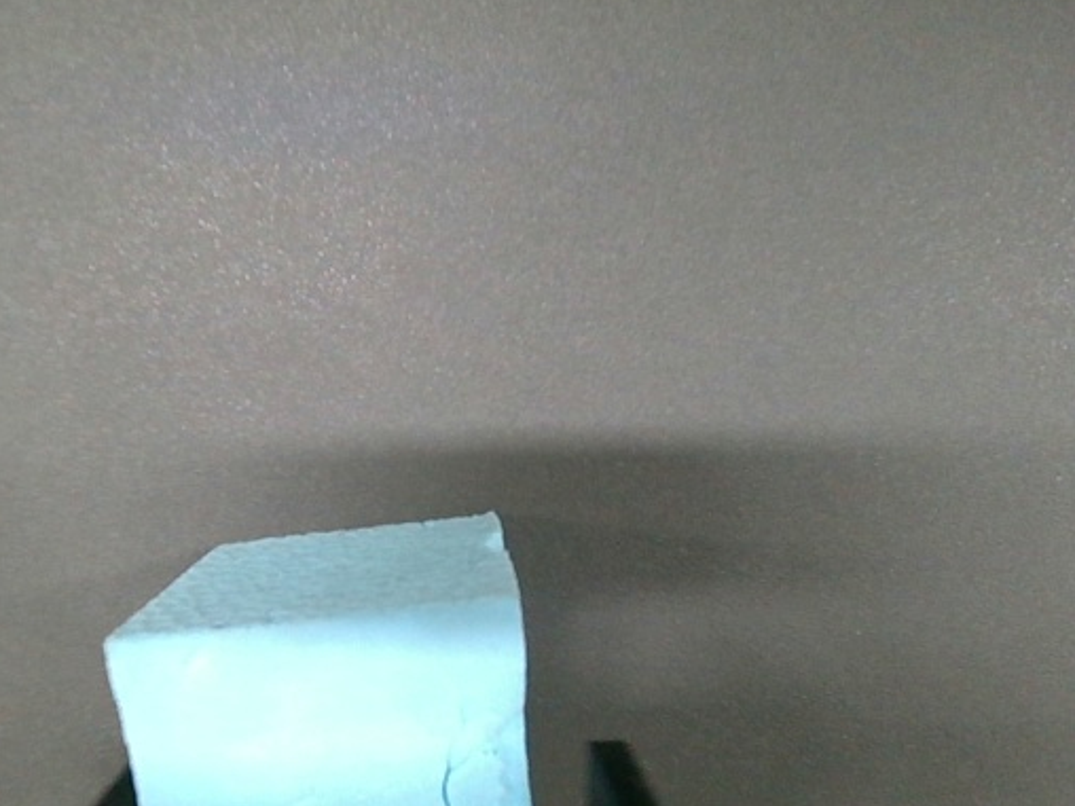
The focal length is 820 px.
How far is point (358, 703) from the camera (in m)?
0.104
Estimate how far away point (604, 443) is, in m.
0.162
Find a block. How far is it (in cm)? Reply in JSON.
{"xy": [318, 688], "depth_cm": 10.4}
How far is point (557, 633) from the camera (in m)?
0.168
